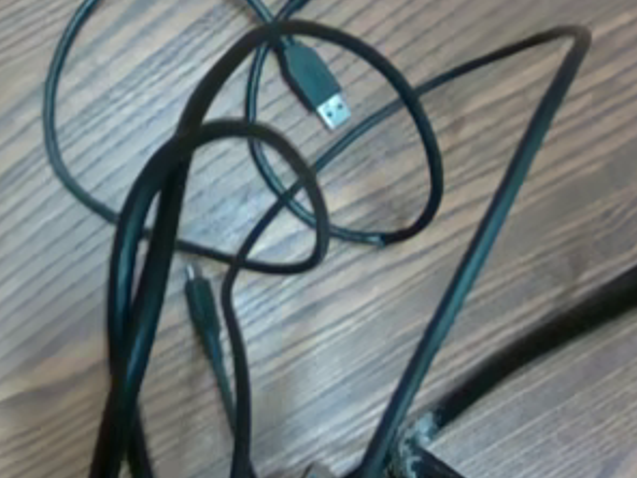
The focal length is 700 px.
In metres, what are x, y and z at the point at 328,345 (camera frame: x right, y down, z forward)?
(0.003, 0.046, 0.309)

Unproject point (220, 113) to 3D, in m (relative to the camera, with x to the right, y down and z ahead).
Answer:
(-0.044, -0.056, 0.308)

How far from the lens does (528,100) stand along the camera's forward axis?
33.9 centimetres

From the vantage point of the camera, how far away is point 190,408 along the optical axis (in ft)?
0.965

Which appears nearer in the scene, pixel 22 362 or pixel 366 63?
pixel 22 362

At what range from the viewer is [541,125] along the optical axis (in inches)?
13.32

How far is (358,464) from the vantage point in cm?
30.7

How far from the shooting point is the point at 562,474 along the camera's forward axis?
326 millimetres

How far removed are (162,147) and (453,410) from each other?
169mm

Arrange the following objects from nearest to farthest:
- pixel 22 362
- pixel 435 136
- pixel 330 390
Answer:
pixel 22 362
pixel 330 390
pixel 435 136

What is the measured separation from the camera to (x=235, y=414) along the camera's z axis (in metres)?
0.298

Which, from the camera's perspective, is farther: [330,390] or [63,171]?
[330,390]

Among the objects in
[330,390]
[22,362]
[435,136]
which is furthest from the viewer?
[435,136]

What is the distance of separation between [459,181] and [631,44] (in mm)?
105

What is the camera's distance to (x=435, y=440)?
0.316 meters

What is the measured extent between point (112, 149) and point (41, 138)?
0.032 metres

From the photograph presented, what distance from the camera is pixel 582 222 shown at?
0.338 meters

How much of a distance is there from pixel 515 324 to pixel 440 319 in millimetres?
34

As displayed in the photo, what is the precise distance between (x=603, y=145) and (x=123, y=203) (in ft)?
0.713

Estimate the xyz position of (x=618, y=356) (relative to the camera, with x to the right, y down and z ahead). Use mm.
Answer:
(128, 51, 336)

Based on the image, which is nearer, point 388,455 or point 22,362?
point 22,362

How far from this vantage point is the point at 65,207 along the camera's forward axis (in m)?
0.290
